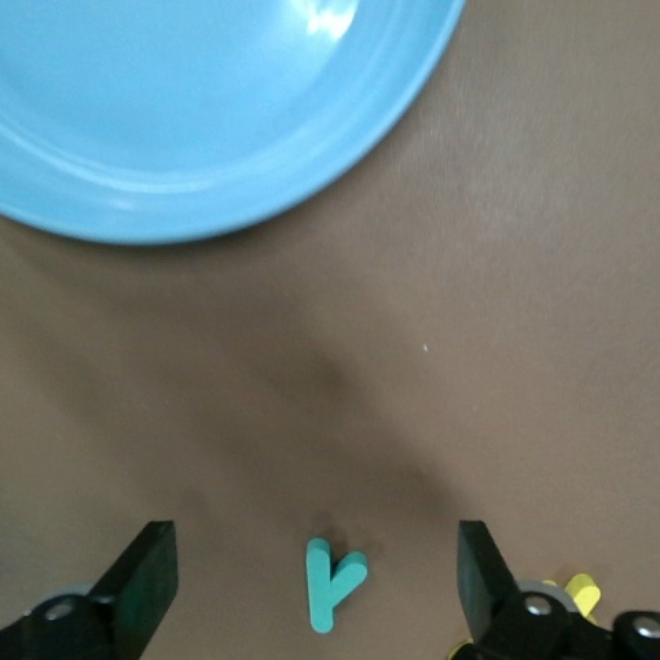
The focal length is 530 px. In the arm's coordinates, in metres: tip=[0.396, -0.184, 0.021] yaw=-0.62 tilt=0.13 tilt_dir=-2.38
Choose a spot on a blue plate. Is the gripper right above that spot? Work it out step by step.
Blue plate: pixel (96, 120)
Going straight down, the gripper lands at: (324, 487)
Offset right in the picture: about -0.069 m
Offset up in the picture: about 0.129 m
Picture right, in the arm's axes = (cos(yaw), sin(yaw)) = (cos(-0.62), sin(-0.62)) = (0.814, -0.581)
Picture up, in the arm's axes = (-sin(yaw), cos(yaw)) = (0.581, 0.814)
Move = offset right * picture right + offset up * picture up = -0.069 * (0.814, -0.581) + 0.129 * (0.581, 0.814) = (0.019, 0.145) m
New position = tip + move = (0.396, -0.184) + (0.019, 0.145) = (0.415, -0.039) m
Length of the move = sqrt(0.019^2 + 0.145^2) = 0.146 m
Lined up (within 0.02 m)? 0.146 >= 0.02, so no
